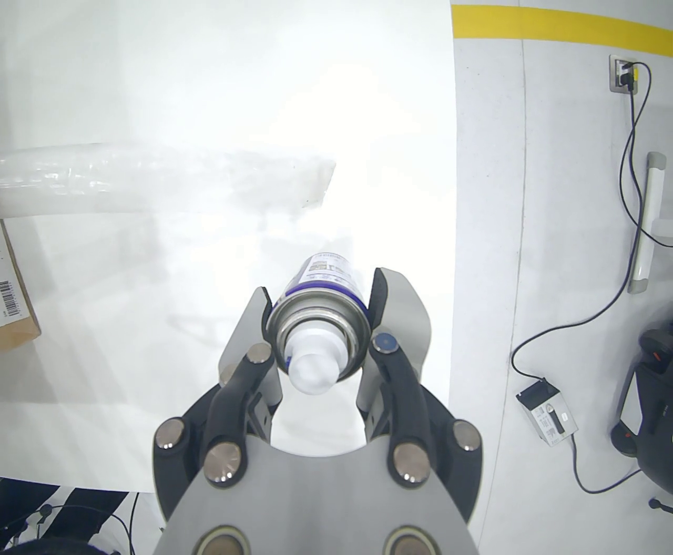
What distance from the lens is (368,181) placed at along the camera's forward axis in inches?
7.99

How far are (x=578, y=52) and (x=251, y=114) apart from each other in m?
1.180

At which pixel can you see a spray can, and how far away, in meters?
(323, 310), 0.094 meters

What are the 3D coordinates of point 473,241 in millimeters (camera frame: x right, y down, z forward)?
(457, -114, 805)

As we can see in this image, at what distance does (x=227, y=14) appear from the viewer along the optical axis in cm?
17.3

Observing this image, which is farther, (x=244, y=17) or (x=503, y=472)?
(x=503, y=472)

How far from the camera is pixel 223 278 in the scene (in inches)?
8.76

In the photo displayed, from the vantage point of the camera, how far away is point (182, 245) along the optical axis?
0.216 m

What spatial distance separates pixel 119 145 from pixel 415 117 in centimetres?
23.8

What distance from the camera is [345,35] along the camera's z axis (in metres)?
0.178

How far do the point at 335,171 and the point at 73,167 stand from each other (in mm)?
221

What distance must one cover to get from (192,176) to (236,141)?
4.6 centimetres

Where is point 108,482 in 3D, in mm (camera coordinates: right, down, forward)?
(-266, 243, 282)

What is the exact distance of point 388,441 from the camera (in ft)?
0.204

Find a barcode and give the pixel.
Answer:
[10, 299]

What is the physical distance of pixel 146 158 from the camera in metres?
0.198

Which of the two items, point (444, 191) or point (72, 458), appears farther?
point (72, 458)

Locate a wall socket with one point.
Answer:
[625, 74]

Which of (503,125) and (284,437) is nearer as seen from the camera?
(284,437)

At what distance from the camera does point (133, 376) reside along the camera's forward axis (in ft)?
0.809

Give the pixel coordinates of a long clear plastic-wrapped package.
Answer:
(158, 178)
